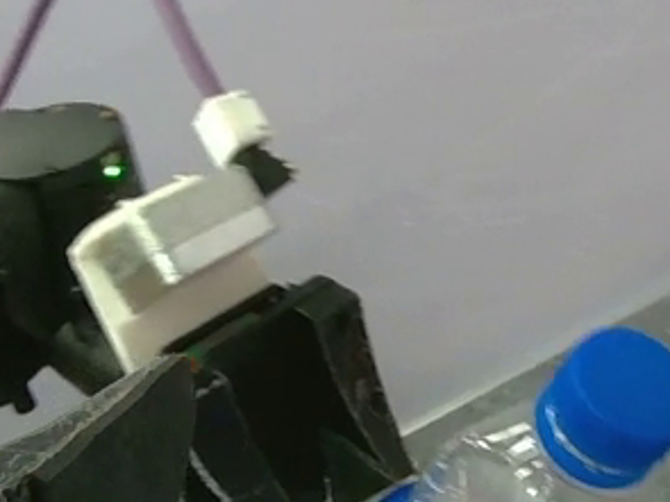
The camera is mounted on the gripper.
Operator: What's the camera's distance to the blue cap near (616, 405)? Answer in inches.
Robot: Around 7.4 in.
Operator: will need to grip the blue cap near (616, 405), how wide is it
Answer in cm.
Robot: Around 2.8 cm.
